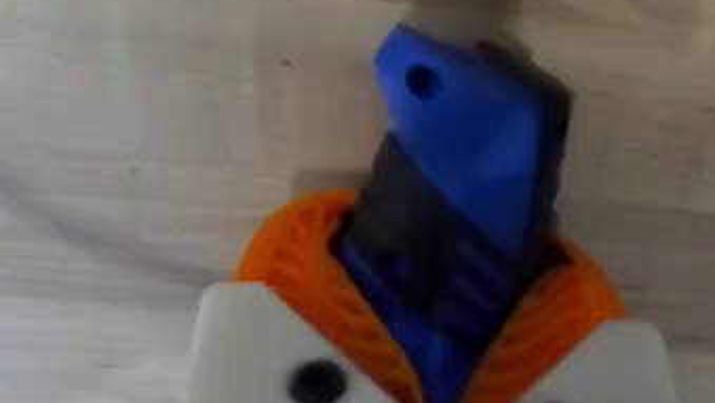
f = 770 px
What depth would a depth sensor at the camera report for pixel (209, 186)?
20.0cm.
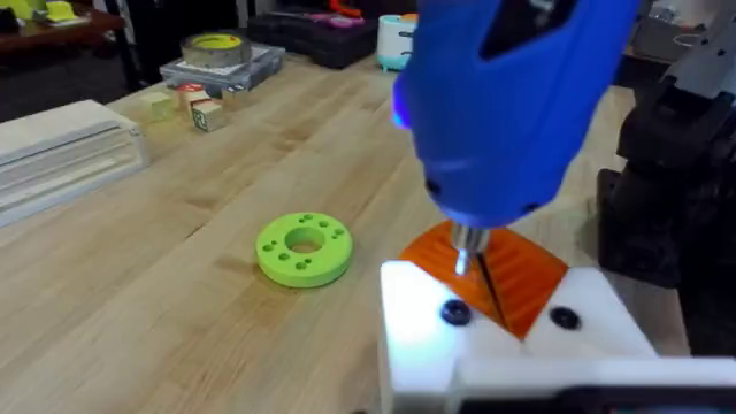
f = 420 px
What depth would a depth sensor at the camera report for pixel (324, 343)?
32.7cm.
